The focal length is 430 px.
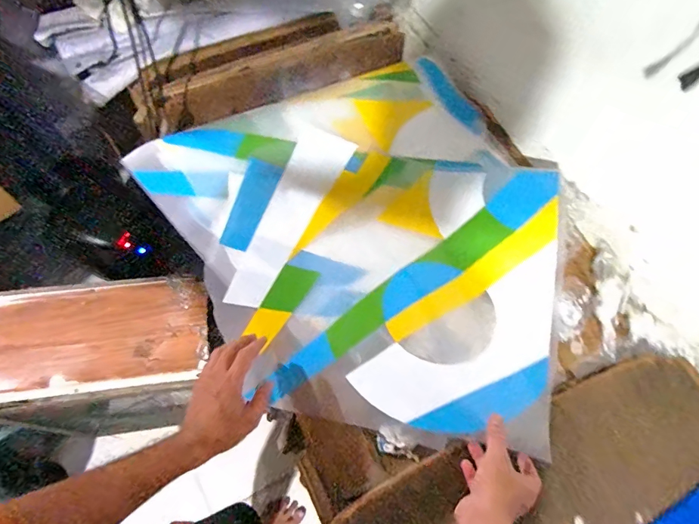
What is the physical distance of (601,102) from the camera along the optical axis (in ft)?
2.33

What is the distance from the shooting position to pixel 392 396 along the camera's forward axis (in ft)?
2.06

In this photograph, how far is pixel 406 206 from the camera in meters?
0.79

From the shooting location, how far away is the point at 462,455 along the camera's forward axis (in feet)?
1.94

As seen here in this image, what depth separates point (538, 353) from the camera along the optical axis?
2.082 ft

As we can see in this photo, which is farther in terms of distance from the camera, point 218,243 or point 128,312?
point 128,312

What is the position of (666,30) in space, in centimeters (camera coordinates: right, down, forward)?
(41.0, -30.1, 58.5)

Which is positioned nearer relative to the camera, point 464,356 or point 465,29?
point 464,356

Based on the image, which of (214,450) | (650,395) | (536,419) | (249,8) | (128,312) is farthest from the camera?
(249,8)

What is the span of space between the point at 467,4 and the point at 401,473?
88.2 cm

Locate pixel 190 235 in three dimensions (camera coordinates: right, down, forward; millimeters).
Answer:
(-257, -42, 687)

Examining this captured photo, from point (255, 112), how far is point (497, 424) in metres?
0.63

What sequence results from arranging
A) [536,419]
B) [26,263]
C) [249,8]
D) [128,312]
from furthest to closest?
[26,263]
[249,8]
[128,312]
[536,419]

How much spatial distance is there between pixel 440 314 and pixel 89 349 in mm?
696

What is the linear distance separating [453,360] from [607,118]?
456 millimetres

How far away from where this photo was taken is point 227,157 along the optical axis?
74.9 cm

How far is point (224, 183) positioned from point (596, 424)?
701mm

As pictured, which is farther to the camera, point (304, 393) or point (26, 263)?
point (26, 263)

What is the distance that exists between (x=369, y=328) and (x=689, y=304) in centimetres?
49.9

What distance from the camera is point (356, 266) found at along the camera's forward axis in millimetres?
732

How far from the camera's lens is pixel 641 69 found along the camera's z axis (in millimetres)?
630

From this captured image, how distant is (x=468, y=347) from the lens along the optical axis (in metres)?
0.65

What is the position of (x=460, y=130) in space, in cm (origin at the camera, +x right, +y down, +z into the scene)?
(21.5, -25.8, 85.9)
